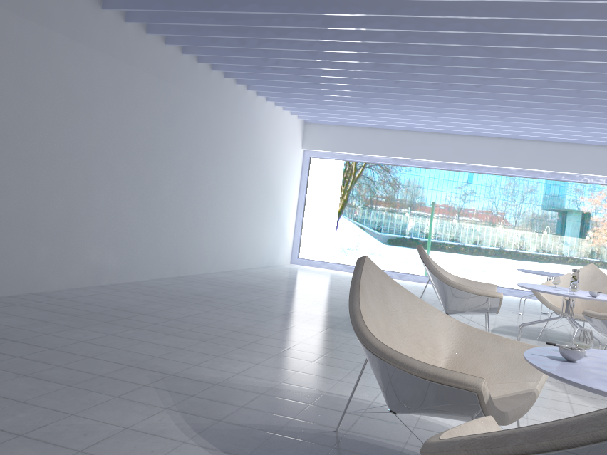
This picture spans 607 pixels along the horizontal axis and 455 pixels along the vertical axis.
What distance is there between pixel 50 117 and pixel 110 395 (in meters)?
3.06

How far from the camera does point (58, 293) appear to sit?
17.2ft

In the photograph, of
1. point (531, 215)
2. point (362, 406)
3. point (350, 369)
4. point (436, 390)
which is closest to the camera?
point (436, 390)

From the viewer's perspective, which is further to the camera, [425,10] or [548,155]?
[548,155]

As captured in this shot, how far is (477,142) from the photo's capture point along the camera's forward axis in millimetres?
9968

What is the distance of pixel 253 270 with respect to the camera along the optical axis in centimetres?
914

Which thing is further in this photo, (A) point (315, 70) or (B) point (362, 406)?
(A) point (315, 70)

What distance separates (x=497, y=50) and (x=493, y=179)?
6.38m

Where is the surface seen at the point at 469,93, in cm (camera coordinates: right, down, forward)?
(192, -154, 727)

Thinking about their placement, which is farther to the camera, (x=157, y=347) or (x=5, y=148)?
(x=5, y=148)

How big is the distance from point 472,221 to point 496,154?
2094 mm

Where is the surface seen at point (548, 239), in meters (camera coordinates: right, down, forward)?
(4.41, 0.22, 11.27)

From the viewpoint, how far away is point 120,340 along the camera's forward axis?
12.6ft

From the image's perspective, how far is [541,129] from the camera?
8.99 meters

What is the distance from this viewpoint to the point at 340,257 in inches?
491

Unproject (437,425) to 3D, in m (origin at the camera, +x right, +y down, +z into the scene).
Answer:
(0.62, 0.92, 2.91)

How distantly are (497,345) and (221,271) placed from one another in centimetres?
607

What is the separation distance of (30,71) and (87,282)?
194cm

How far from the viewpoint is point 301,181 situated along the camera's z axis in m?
11.0

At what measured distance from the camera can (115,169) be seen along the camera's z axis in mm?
5993

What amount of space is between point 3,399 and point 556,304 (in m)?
5.03

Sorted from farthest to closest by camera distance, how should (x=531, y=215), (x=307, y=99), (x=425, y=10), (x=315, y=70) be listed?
(x=531, y=215) > (x=307, y=99) > (x=315, y=70) > (x=425, y=10)

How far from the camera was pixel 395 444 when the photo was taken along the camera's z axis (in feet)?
8.50
